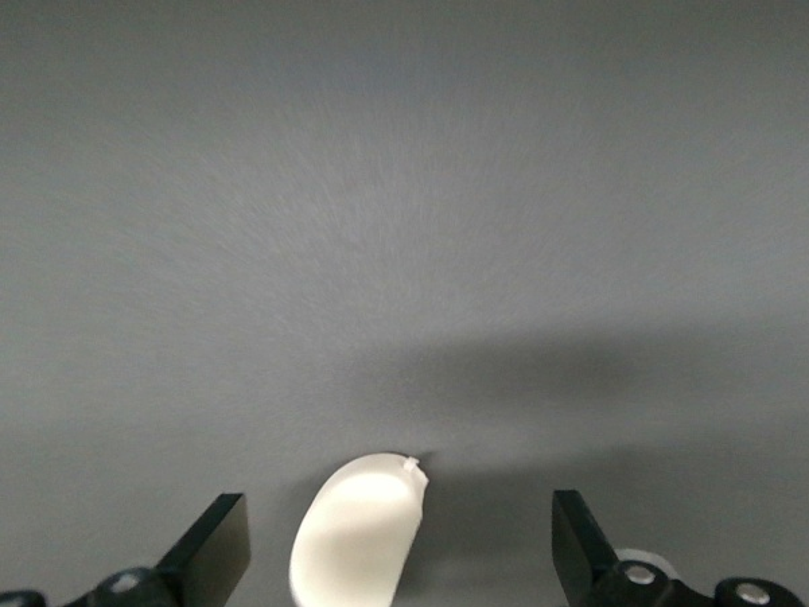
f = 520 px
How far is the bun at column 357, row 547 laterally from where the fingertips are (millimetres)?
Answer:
left by 18 millimetres
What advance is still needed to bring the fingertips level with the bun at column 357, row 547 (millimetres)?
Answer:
25 millimetres
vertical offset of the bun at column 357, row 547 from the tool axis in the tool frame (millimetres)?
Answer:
down by 20 millimetres
